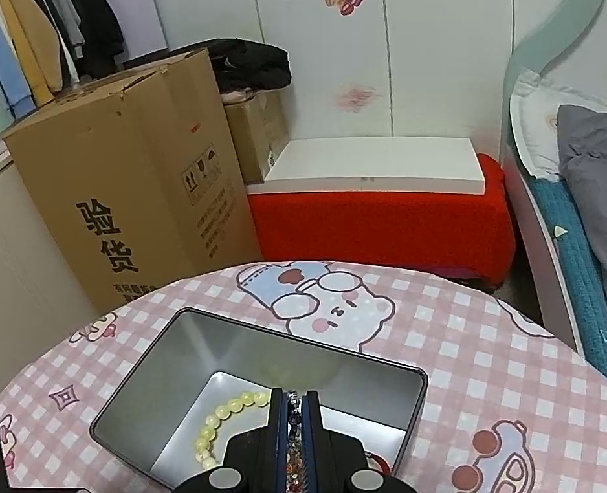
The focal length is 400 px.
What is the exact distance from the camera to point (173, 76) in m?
0.746

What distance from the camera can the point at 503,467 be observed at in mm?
177

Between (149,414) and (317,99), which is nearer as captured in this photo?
(149,414)

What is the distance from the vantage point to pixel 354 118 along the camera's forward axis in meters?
1.299

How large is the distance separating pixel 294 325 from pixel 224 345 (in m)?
0.067

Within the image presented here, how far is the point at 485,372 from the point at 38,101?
115.5 centimetres

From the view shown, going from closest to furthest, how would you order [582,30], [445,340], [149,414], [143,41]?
[149,414]
[445,340]
[582,30]
[143,41]

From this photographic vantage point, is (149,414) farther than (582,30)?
No

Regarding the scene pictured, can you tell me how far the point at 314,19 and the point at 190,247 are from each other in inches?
32.20

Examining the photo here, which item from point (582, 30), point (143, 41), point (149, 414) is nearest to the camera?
point (149, 414)

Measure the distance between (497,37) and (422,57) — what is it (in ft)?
0.842

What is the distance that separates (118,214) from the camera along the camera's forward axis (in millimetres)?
815

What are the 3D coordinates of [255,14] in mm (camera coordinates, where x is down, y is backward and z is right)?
(-758, -1136, -146)

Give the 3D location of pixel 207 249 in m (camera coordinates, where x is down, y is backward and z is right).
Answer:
(0.004, -0.899, -0.219)

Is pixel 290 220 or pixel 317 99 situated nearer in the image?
pixel 290 220

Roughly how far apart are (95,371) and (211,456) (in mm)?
136

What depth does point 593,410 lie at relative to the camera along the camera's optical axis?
190mm

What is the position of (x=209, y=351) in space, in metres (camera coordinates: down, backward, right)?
(0.065, -0.241, -0.059)

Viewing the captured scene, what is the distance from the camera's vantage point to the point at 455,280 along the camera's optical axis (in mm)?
1177

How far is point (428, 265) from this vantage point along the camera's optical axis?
3.754 feet

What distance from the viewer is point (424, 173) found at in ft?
3.476

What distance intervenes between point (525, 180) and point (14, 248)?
1.342m

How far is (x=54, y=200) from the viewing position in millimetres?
834
